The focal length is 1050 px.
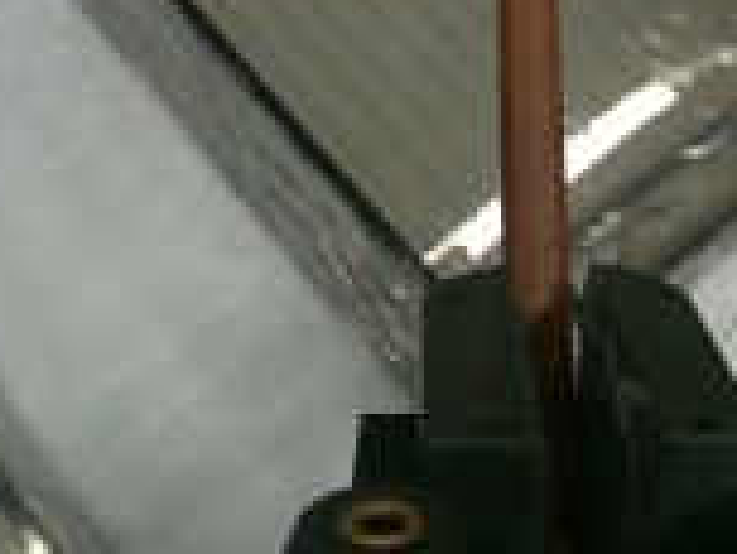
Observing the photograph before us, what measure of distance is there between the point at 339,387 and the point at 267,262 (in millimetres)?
37

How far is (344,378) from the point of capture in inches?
9.39

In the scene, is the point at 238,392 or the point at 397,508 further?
the point at 238,392

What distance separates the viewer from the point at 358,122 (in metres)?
0.268

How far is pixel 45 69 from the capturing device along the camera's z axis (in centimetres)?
28.3

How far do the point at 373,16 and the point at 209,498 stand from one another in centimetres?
13.4

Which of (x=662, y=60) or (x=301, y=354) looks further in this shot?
(x=662, y=60)

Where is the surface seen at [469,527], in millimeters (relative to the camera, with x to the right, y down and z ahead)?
(8, 19, 78)

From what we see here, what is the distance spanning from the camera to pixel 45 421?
0.239 meters

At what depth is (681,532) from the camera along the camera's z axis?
76 mm

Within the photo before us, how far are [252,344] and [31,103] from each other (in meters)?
0.091

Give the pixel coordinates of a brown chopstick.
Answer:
[532,55]

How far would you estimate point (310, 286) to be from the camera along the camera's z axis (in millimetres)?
250

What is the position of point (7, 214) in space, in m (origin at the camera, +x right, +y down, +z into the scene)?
(-0.088, -0.015, 0.264)

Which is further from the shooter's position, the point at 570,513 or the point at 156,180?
the point at 156,180

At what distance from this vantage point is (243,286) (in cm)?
25.1

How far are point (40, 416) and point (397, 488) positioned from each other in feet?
0.590

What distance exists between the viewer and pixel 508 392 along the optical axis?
3.31 inches
